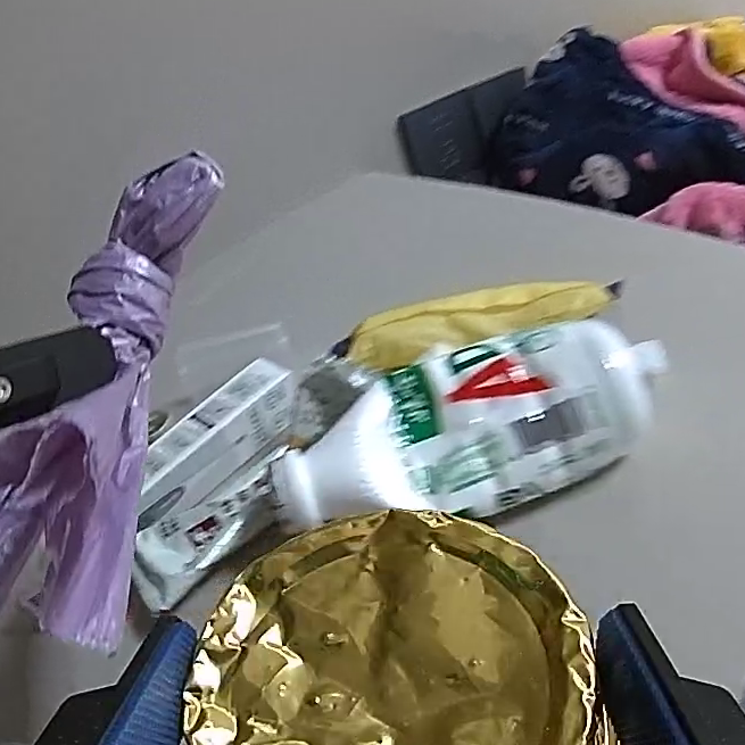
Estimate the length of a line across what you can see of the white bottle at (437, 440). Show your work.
Physical size ≈ 14.3 cm
Endpoints: (273, 482), (651, 386)
Size in the image = √((651 − 273)² + (482 − 386)²) = 390 px
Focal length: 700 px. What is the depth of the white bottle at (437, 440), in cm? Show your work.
Depth = focal length × physical size / size in the image = 700 × 14.3 / 390 = 25.7 cm
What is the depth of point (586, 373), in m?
0.244
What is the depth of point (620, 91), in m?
0.555
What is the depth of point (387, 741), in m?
0.099
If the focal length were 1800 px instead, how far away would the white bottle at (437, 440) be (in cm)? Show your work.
Depth = focal length × physical size / size in the image = 1800 × 14.3 / 390 = 66.0 cm
